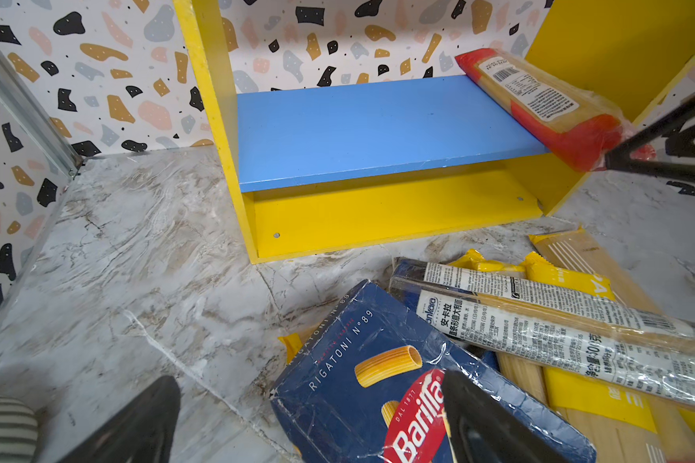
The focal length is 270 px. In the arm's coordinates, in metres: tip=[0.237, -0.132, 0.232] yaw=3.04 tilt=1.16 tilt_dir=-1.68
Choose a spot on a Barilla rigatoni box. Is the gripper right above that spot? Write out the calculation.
Barilla rigatoni box: pixel (357, 398)
Spot straight below the gripper: (305, 438)
Error right in the picture ≈ 0.042 m
Error up in the picture ≈ 0.025 m
Picture right, in the arm's axes = (cos(yaw), sin(yaw)) = (cos(3.04), sin(3.04)) = (-0.995, 0.101)
Picture up, in the arm's axes = (-sin(yaw), cos(yaw)) = (-0.101, -0.995)
Move = error right × picture right + error up × picture up = 0.042 × (-0.995, 0.101) + 0.025 × (-0.101, -0.995) = (-0.044, -0.021) m
Target = tip + move = (0.237, -0.132) + (-0.044, -0.021) = (0.193, -0.153) m
Distance to move = √((-0.044)² + (-0.021)²) = 0.049 m
Lined up (within 0.02 m)? 0.049 ≥ 0.02, so no
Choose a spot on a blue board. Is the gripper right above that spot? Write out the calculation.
Blue board: pixel (360, 131)
Spot straight below the gripper: (305, 438)
Error right in the picture ≈ 0.070 m
Error up in the picture ≈ 0.304 m
Picture right, in the arm's axes = (cos(yaw), sin(yaw)) = (cos(3.04), sin(3.04)) = (-0.995, 0.101)
Picture up, in the arm's axes = (-sin(yaw), cos(yaw)) = (-0.101, -0.995)
Move = error right × picture right + error up × picture up = 0.070 × (-0.995, 0.101) + 0.304 × (-0.101, -0.995) = (-0.100, -0.295) m
Target = tip + move = (0.237, -0.132) + (-0.100, -0.295) = (0.137, -0.427) m
Distance to move = √((-0.100)² + (-0.295)²) = 0.311 m
Lined up (within 0.02 m)? 0.311 ≥ 0.02, so no
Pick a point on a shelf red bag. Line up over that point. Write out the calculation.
Shelf red bag: pixel (578, 124)
Spot straight below the gripper: (305, 438)
Error right in the picture ≈ 0.308 m
Error up in the picture ≈ 0.265 m
Picture right, in the arm's axes = (cos(yaw), sin(yaw)) = (cos(3.04), sin(3.04)) = (-0.995, 0.101)
Picture up, in the arm's axes = (-sin(yaw), cos(yaw)) = (-0.101, -0.995)
Move = error right × picture right + error up × picture up = 0.308 × (-0.995, 0.101) + 0.265 × (-0.101, -0.995) = (-0.333, -0.233) m
Target = tip + move = (0.237, -0.132) + (-0.333, -0.233) = (-0.096, -0.365) m
Distance to move = √((-0.333)² + (-0.233)²) = 0.406 m
Lined up before the move (within 0.02 m)? 0.406 ≥ 0.02, so no
